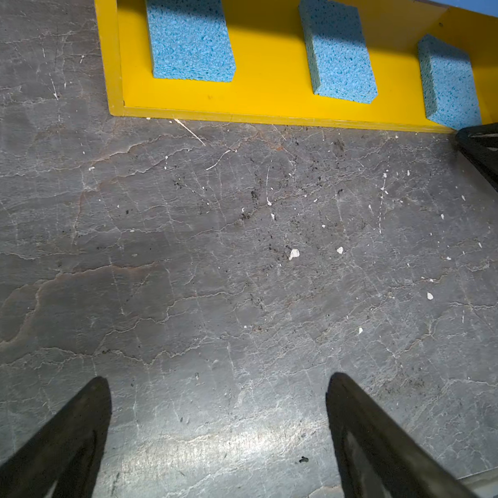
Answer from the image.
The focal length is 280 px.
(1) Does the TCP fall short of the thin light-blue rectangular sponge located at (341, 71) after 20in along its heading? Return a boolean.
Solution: False
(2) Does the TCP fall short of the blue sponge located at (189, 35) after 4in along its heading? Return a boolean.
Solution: True
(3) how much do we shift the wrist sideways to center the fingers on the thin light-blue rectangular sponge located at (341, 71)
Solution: I'd say 5.2in to the right.
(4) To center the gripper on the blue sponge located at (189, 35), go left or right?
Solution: Left, as far as I can tell.
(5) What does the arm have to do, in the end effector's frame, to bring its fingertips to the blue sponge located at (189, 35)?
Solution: You'd move 1.1in to the left, 5.0in up and 9.6in forward.
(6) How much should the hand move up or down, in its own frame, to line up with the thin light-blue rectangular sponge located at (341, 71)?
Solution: Move the gripper 4.0in up.
